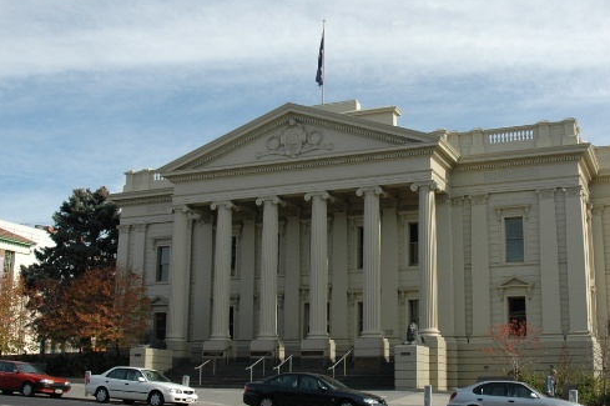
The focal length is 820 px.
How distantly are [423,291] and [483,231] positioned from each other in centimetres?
492

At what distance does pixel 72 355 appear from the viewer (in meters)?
50.9

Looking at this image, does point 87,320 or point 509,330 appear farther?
point 87,320

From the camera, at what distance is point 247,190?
44656 mm

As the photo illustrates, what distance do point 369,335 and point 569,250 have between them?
10.5m

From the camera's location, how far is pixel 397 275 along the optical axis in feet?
141

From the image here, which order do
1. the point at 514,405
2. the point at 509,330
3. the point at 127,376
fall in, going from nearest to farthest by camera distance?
the point at 514,405, the point at 127,376, the point at 509,330

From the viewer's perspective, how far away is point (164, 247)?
2020 inches

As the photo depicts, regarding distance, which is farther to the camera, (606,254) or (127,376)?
(606,254)

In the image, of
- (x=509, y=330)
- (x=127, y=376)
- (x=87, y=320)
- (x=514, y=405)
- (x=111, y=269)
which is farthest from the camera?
(x=111, y=269)

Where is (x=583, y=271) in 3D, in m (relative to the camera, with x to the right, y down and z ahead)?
(13.26, 3.27, 38.12)

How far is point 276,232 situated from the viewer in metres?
43.9

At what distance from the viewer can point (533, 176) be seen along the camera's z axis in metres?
40.3

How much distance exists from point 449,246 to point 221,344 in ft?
42.6

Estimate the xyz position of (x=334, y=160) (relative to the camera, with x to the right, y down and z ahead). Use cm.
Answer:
(156, -218, 4225)

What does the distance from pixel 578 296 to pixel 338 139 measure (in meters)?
14.4

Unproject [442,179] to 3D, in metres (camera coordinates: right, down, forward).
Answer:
(6.98, -1.21, 41.33)

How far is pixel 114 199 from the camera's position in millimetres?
52581

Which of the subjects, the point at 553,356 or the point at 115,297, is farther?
the point at 115,297

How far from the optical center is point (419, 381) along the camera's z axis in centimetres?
3607

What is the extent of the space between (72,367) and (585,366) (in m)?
28.1

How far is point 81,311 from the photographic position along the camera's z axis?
47.4 metres

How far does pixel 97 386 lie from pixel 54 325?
1980 cm
